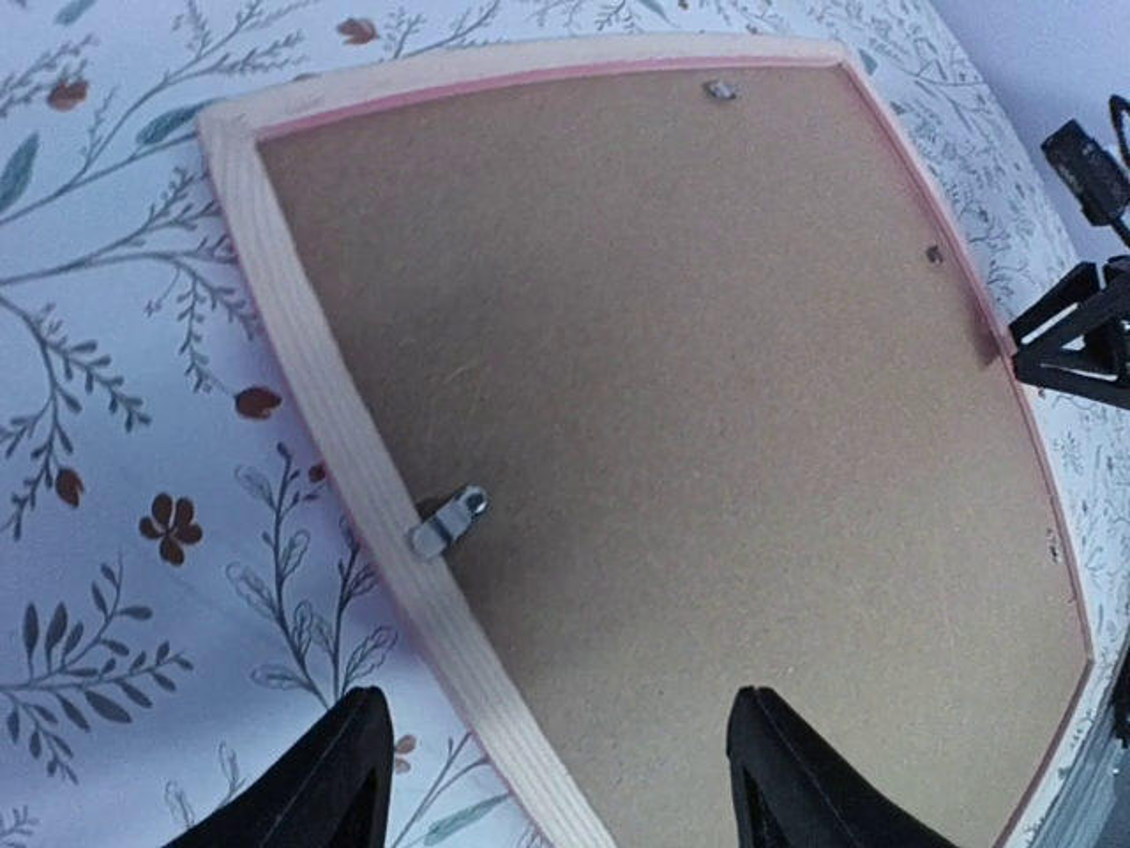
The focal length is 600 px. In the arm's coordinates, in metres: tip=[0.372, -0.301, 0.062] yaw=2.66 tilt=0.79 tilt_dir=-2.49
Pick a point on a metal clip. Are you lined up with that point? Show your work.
Metal clip: at (465, 507)
Going straight down, the gripper lands at: (489, 678)
Error right in the image ≈ -0.006 m
Error up in the image ≈ 0.041 m
Image right, in the arm's axes = (cos(yaw), sin(yaw)) = (cos(2.66), sin(2.66)) = (-0.886, 0.463)
Image up, in the arm's axes = (-sin(yaw), cos(yaw)) = (-0.463, -0.886)
Move = error right × image right + error up × image up = -0.006 × (-0.886, 0.463) + 0.041 × (-0.463, -0.886) = (-0.014, -0.039) m
Goal = tip + move = (0.372, -0.301) + (-0.014, -0.039) = (0.358, -0.340) m
Distance to move = √((-0.014)² + (-0.039)²) = 0.041 m
Lined up (within 0.02 m)? 0.041 ≥ 0.02, so no
